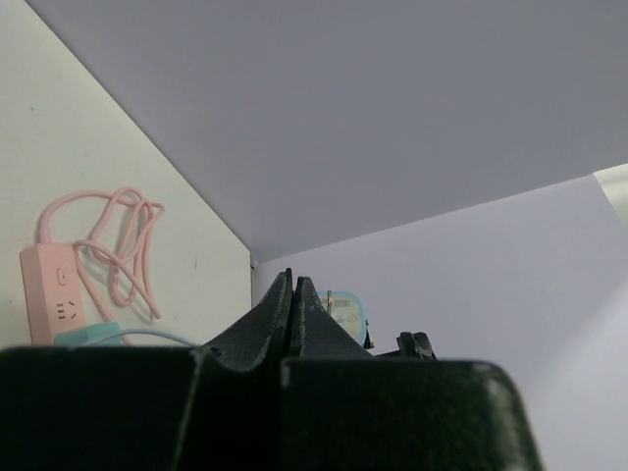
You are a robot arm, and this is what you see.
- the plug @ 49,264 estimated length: 9.4 cm
